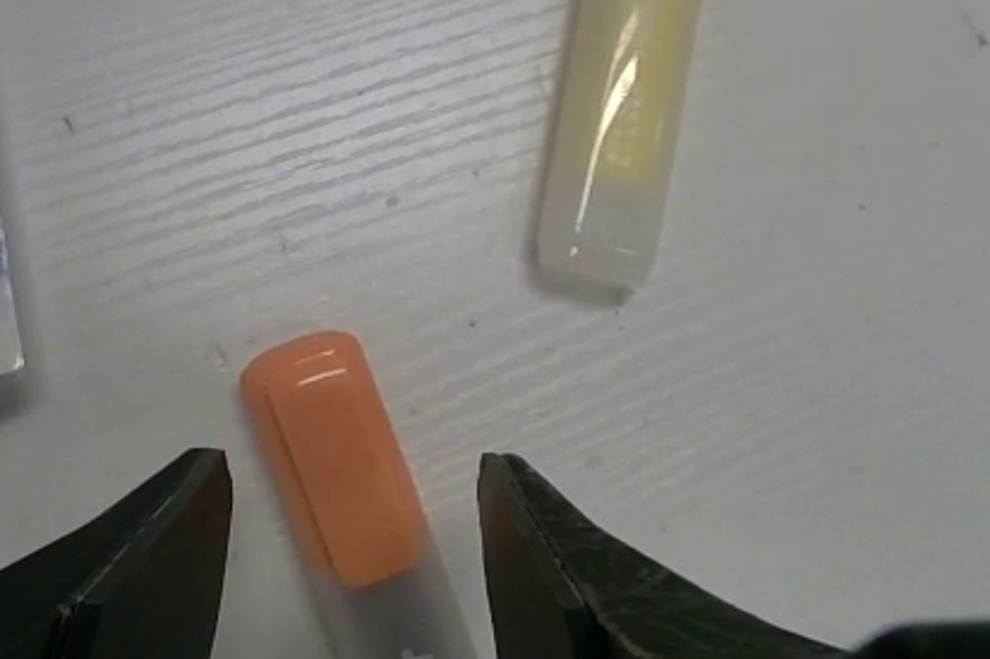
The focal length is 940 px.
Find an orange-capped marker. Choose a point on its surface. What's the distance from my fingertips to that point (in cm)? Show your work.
Where the fingertips would meet: pixel (350, 470), depth ≈ 14.9 cm
Orange-capped marker: pixel (324, 432), depth ≈ 16.7 cm
Forward = object depth - fingertip depth = 16.7 - 14.9 = 1.8 cm
Right of the fingertips ≈ -0.5 cm
Down from the fingertips ≈ -0.5 cm
Distance = sqrt(forward^2 + right^2 + down^2) = sqrt(1.8^2 + (-0.5)^2 + (-0.5)^2) = 1.9 cm
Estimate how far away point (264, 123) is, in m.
0.183
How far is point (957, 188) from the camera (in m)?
0.201
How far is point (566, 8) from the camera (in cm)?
19.2
